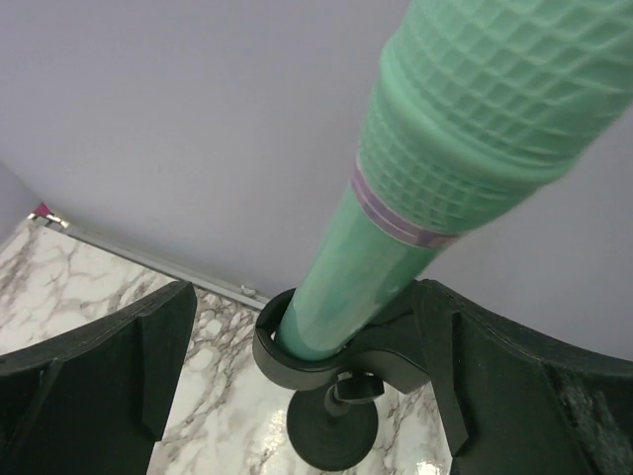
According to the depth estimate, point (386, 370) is 20.5cm from the camera.
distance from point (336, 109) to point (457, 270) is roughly 19.6cm
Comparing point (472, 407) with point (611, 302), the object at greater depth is point (611, 302).
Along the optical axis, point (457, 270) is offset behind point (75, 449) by 29.6cm.
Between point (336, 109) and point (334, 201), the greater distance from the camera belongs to point (334, 201).
